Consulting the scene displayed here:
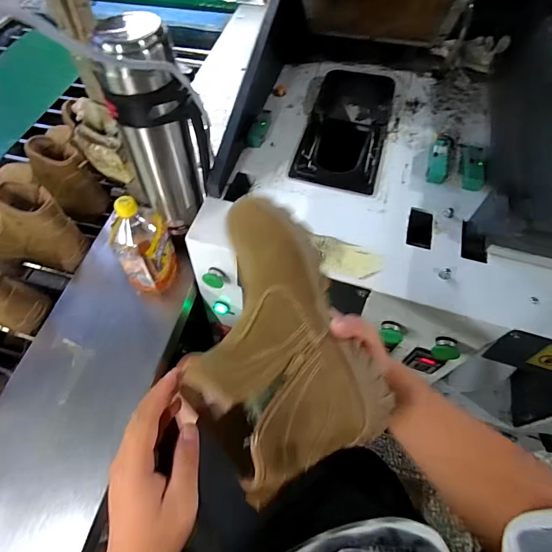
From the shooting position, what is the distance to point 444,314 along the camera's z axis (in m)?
0.57

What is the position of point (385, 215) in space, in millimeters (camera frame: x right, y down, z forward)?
(181, -104, 641)

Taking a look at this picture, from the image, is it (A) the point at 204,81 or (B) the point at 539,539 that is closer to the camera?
(B) the point at 539,539

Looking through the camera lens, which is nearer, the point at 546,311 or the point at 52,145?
the point at 546,311

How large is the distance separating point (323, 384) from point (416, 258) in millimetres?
331

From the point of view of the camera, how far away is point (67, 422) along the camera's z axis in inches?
23.03

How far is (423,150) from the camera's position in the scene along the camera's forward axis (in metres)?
0.72

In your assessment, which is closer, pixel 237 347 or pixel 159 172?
pixel 237 347

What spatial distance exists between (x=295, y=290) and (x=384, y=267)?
26.0 cm

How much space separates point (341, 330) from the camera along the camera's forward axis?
376mm

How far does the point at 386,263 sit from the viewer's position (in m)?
0.59

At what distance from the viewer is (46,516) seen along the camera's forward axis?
1.732 ft

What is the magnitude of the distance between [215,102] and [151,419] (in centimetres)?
94.3

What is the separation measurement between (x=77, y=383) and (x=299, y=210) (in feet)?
1.60

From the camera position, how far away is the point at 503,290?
1.897 feet

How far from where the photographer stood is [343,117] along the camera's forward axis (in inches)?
29.43

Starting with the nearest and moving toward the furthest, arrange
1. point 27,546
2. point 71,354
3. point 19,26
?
point 27,546 → point 71,354 → point 19,26

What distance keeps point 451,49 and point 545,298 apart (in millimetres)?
610

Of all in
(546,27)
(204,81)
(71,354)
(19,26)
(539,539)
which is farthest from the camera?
(19,26)

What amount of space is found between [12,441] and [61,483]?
0.11 m

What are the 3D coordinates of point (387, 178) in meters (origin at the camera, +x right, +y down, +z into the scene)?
(0.196, -0.176, 0.678)

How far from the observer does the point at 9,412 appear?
1.934 feet

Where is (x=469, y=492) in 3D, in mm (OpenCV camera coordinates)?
(186, 209, 389)
